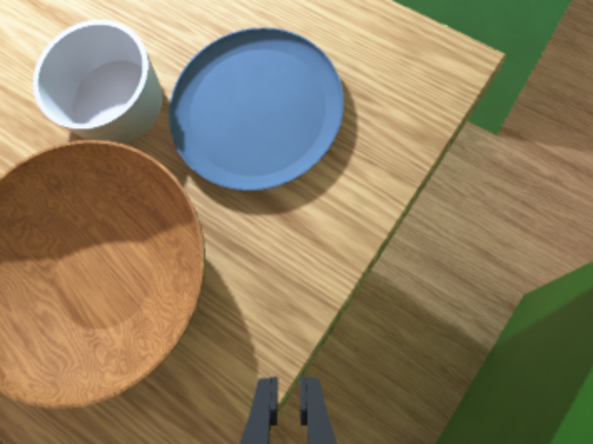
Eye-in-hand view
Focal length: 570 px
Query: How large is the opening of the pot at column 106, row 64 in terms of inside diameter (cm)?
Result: 9.6 cm.
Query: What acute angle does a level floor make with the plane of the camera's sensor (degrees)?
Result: 16 degrees.
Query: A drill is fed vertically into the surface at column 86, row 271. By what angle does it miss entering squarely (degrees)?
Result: 0 degrees.
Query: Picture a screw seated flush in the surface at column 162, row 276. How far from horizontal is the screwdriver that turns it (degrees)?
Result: 65 degrees.
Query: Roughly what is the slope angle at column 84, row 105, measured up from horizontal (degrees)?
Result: 0 degrees.
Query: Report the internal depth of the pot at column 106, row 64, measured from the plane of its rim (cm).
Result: 5.2 cm.
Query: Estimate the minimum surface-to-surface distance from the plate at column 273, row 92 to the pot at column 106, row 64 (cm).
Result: 1.2 cm.
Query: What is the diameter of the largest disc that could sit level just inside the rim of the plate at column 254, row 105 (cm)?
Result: 15.5 cm.
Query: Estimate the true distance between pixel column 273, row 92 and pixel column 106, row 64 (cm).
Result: 16.9 cm.
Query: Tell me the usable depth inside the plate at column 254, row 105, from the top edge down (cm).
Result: 1.1 cm.
